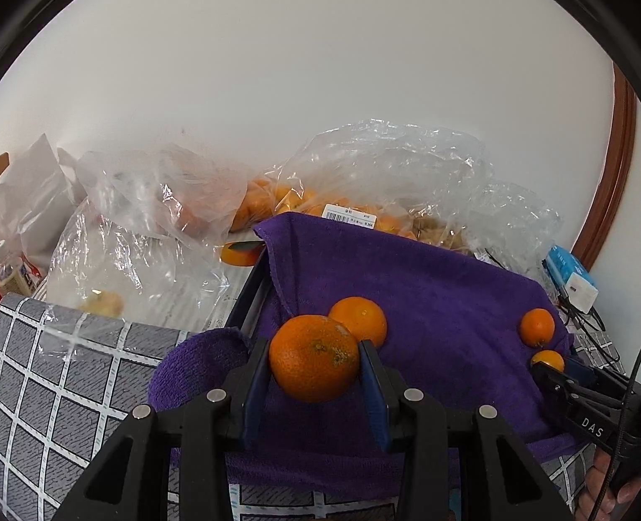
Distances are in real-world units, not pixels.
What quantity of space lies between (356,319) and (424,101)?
321 mm

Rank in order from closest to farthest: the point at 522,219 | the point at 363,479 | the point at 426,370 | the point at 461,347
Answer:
1. the point at 363,479
2. the point at 426,370
3. the point at 461,347
4. the point at 522,219

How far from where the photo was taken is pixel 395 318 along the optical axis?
0.637ft

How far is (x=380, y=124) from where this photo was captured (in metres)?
0.25

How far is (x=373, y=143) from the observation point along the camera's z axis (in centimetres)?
27.2

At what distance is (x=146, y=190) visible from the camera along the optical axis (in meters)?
0.19

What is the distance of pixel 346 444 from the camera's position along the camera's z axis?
0.356 ft

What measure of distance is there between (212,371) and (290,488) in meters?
0.07

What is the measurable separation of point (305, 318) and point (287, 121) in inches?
11.62

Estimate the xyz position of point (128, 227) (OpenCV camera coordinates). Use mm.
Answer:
(-160, -31, 170)

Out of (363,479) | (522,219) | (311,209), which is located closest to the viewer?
(363,479)

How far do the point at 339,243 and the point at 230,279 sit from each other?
0.338 ft

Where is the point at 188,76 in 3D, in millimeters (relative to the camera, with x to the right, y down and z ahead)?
(-181, -265, 259)

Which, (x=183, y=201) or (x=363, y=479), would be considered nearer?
(x=363, y=479)

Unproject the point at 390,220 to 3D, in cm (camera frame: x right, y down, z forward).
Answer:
(8.1, -4.7, 28.8)

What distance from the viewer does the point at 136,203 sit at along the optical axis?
18.0cm

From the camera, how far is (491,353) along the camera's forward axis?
0.585 ft

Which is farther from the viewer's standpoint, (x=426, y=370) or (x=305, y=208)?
(x=305, y=208)

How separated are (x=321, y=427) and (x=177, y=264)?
150 millimetres

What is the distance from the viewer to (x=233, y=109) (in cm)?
29.5

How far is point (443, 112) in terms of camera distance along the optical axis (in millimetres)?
297

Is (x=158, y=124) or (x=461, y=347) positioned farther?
(x=158, y=124)

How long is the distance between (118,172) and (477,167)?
17.98 inches
